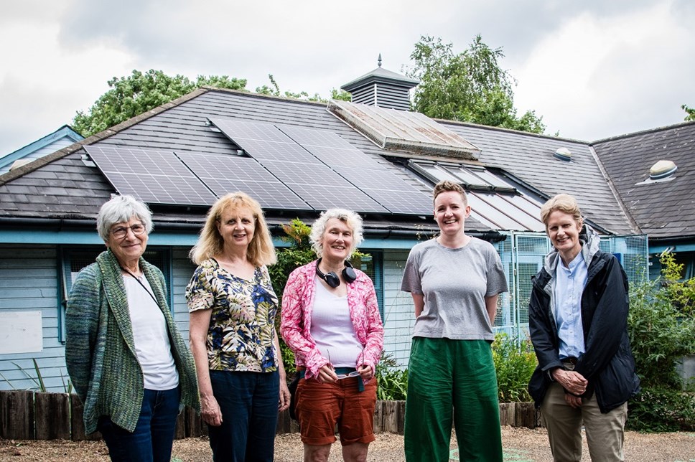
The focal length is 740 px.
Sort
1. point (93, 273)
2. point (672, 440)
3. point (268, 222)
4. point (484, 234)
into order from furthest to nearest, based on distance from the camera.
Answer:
point (484, 234)
point (268, 222)
point (672, 440)
point (93, 273)

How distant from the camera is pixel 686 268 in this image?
1523cm

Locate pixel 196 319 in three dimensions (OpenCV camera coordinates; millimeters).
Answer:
(-852, 500, 4160)

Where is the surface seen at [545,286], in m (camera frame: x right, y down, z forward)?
(1.27, 0.36, 4.72)

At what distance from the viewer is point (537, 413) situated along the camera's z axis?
862 centimetres

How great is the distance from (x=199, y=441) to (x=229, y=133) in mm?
6712

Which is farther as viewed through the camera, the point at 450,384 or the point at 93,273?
the point at 450,384

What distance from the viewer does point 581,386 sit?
4.39m

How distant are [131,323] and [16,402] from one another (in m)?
4.15

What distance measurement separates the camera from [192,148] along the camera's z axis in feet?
39.9

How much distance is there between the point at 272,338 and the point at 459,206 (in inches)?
58.3

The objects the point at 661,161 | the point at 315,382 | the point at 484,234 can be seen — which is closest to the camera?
the point at 315,382

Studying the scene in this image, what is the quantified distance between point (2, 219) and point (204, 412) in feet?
18.3

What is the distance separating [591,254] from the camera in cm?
459

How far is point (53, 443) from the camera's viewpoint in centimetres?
709

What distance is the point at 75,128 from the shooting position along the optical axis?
40344 millimetres

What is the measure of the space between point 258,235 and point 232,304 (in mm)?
569

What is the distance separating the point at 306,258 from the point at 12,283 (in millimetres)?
3783

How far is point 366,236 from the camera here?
10.8 metres

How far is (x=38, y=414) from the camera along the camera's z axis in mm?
7195

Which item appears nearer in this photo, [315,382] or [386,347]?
[315,382]

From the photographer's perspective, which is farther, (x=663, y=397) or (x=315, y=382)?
(x=663, y=397)

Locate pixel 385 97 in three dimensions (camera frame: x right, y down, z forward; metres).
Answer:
(1.03, -3.67, 20.23)
